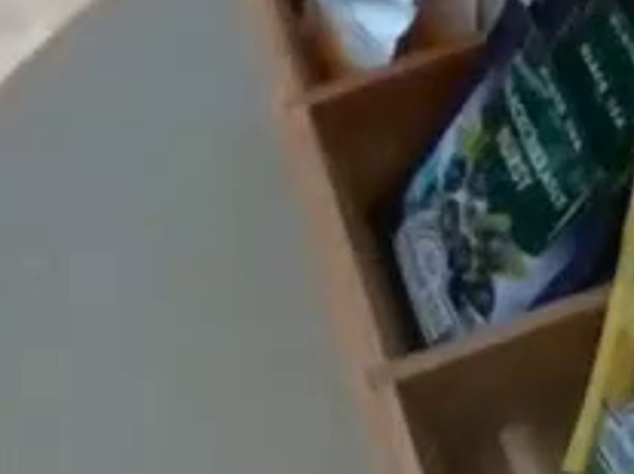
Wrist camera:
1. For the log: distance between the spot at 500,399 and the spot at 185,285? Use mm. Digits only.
113
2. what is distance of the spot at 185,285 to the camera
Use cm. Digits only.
29.3
